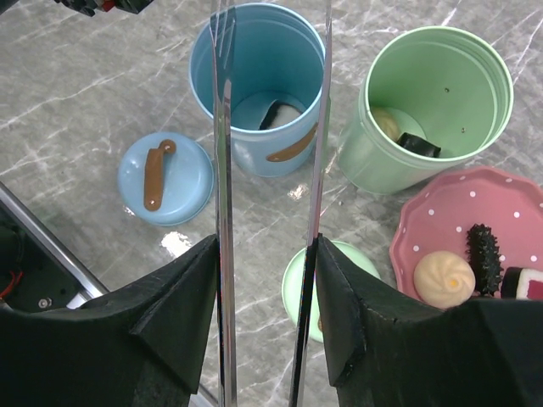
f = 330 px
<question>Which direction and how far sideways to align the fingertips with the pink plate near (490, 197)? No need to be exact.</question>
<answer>24 cm to the right</answer>
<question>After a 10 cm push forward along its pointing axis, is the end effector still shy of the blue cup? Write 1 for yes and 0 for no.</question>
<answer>1</answer>
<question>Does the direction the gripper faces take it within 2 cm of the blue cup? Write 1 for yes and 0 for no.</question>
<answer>0</answer>
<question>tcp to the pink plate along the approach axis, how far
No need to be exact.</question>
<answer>16 cm</answer>
